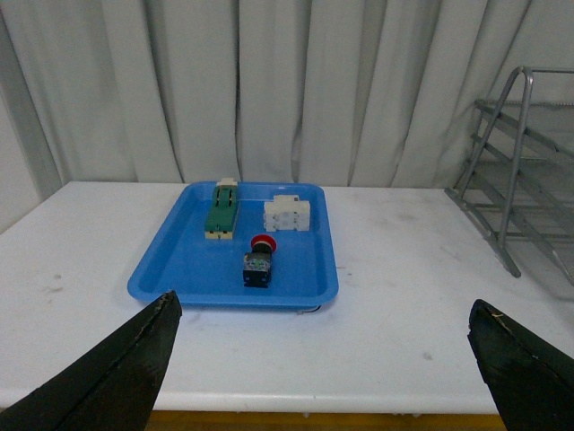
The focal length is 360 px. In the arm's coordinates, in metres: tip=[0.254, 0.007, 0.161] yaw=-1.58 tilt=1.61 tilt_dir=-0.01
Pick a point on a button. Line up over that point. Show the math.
Button: pixel (259, 262)
Going straight down, the gripper lands: below the picture
Error right in the picture ≈ -0.040 m
Error up in the picture ≈ 0.317 m
Picture right, in the arm's axes = (cos(yaw), sin(yaw)) = (cos(-1.58), sin(-1.58)) = (-0.009, -1.000)
Picture up, in the arm's axes = (-sin(yaw), cos(yaw)) = (1.000, -0.009)
Move = error right × picture right + error up × picture up = -0.040 × (-0.009, -1.000) + 0.317 × (1.000, -0.009) = (0.317, 0.037) m
New position = tip + move = (0.254, 0.007) + (0.317, 0.037) = (0.571, 0.044) m
Length of the move = √(0.317² + 0.037²) = 0.319 m
Lined up already (within 0.02 m)? 0.319 ≥ 0.02, so no
